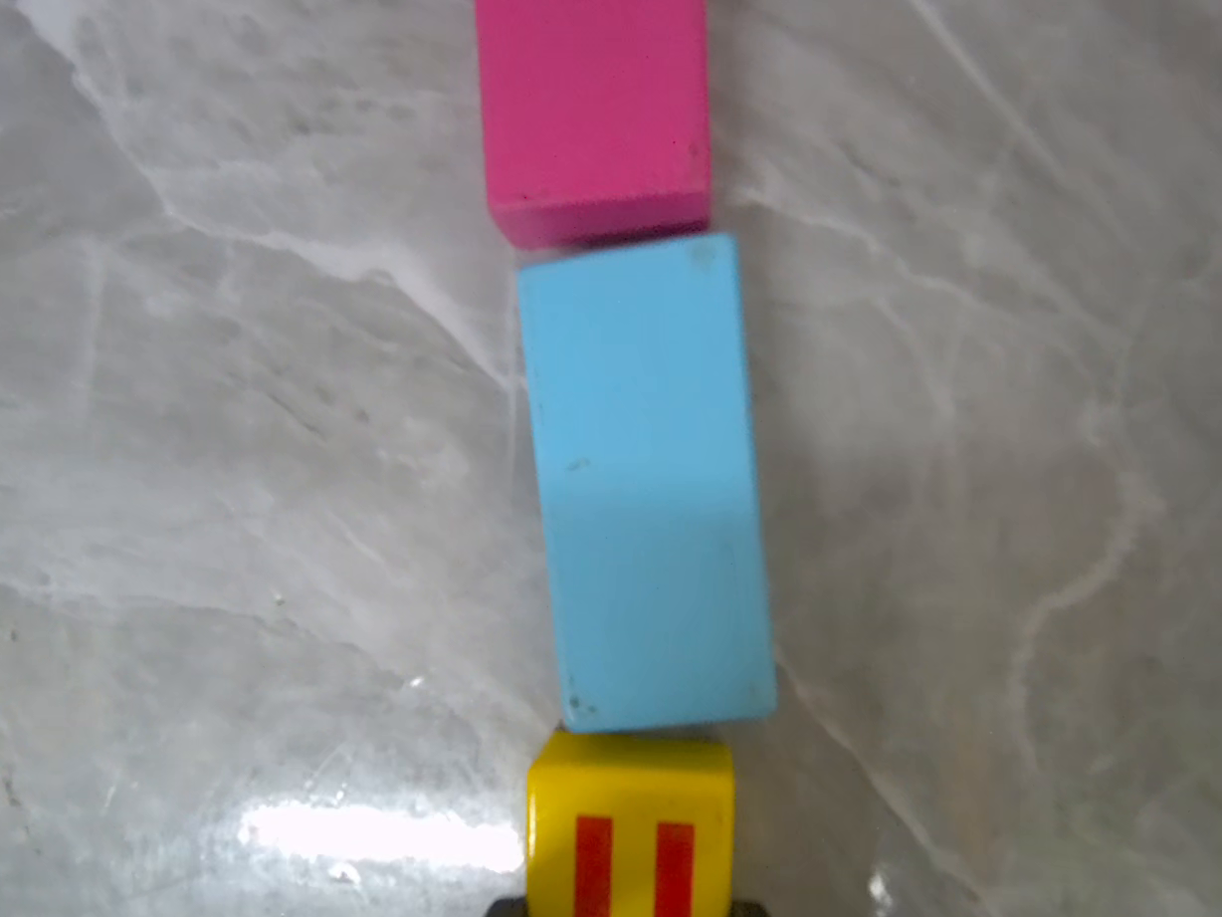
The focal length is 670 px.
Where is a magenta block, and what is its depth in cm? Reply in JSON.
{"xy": [591, 97], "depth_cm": 8.2}
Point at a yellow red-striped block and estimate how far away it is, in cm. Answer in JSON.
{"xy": [627, 790], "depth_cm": 8.9}
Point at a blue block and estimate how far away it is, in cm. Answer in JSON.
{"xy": [649, 479], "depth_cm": 8.7}
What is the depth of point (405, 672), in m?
0.11
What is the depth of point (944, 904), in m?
0.10
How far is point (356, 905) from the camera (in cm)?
11.1
